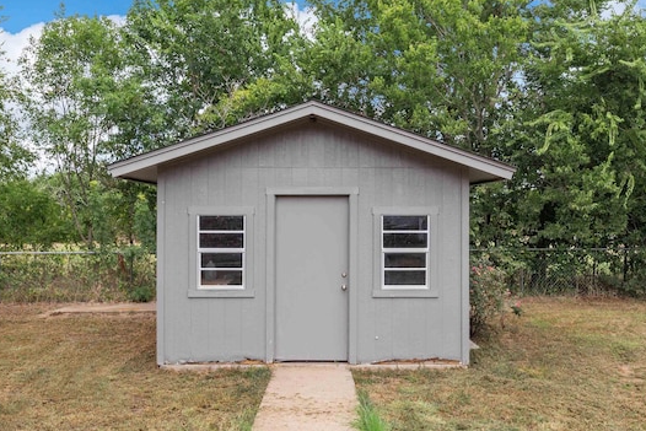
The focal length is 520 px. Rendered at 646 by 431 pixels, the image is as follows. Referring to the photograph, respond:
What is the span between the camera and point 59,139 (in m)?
13.2

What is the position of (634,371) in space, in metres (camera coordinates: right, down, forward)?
(3.65, 1.83, 6.14)

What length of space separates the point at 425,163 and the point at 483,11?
974 centimetres

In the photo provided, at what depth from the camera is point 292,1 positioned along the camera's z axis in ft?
53.8

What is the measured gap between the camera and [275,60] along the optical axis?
48.1 feet

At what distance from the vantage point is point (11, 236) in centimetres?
1233

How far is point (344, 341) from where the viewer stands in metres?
6.21

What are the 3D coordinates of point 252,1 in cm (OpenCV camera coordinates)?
(-209, -632, 1546)

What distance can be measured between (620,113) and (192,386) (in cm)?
1101

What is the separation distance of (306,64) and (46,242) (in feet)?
26.0

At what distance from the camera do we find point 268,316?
20.1 feet

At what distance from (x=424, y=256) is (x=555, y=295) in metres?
7.32

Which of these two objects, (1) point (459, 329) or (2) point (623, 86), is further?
(2) point (623, 86)

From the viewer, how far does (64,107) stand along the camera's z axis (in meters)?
13.6

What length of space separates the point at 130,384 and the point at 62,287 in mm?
6628

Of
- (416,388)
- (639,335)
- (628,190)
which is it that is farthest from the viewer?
(628,190)

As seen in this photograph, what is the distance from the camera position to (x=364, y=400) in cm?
486

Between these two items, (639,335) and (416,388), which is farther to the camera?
(639,335)

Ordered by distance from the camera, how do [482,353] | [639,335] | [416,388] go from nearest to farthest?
1. [416,388]
2. [482,353]
3. [639,335]

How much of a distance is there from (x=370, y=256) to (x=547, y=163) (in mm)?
7651

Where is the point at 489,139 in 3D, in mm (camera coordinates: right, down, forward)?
(4131, -1891, 13030)

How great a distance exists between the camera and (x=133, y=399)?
4985mm
